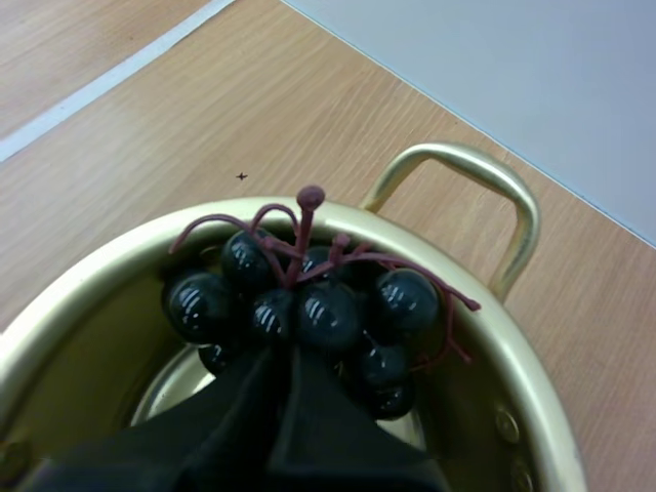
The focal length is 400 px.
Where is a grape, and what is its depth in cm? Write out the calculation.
Location: (308, 312)
Edge pixels: (329, 350), (333, 281)
Apparent span = √((333 - 329)² + (350 - 281)²) = 69 px
True span ≈ 1.8 cm
Distance from the camera = focal length · true span / apparent span = 400 · 1.8 / 69 = 10.4 cm
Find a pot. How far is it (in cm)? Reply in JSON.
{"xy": [93, 276], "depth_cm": 11.5}
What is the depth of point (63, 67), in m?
0.234
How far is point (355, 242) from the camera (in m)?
0.126
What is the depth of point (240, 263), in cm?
11.2
